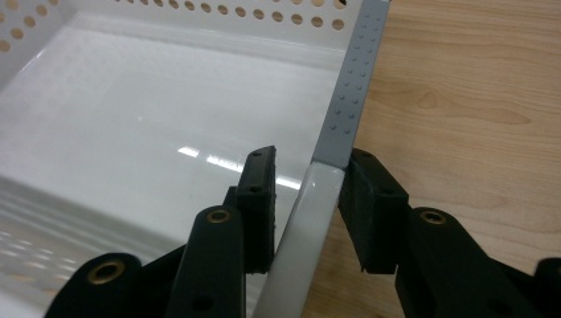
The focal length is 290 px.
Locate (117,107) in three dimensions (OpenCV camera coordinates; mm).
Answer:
(-122, -38, 214)

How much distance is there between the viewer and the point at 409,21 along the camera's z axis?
22.6cm

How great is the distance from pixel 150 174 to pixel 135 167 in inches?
0.50

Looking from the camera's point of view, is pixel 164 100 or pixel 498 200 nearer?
pixel 498 200

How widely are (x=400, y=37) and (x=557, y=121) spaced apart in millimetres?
113

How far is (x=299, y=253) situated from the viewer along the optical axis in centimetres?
7.8

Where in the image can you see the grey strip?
(355, 80)

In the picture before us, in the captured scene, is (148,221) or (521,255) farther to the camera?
(148,221)

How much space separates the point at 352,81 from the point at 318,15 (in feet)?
0.407

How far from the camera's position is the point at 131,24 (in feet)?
0.842

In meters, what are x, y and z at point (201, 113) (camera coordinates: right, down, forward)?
(-0.055, -0.032, 0.203)

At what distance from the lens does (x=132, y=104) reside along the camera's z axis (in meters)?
0.214

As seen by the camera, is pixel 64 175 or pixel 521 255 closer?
pixel 521 255

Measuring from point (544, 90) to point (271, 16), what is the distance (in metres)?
0.188

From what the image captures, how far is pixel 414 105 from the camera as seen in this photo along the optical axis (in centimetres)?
18.9

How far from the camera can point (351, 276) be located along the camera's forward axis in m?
0.146

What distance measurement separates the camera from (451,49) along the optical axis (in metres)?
0.208

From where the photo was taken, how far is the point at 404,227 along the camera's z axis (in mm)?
71
